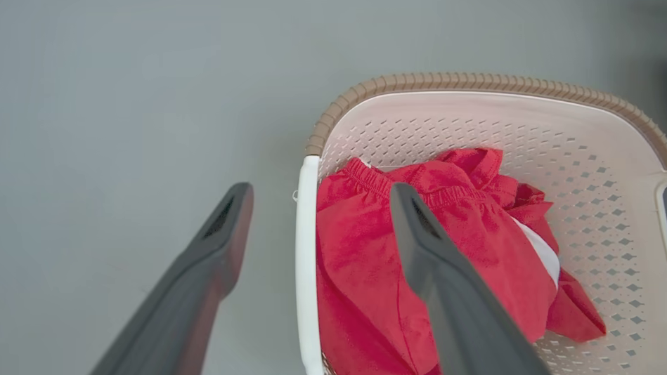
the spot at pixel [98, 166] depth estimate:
10 inches.
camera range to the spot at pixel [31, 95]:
10 inches.
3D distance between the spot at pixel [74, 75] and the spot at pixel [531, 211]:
16 inches.
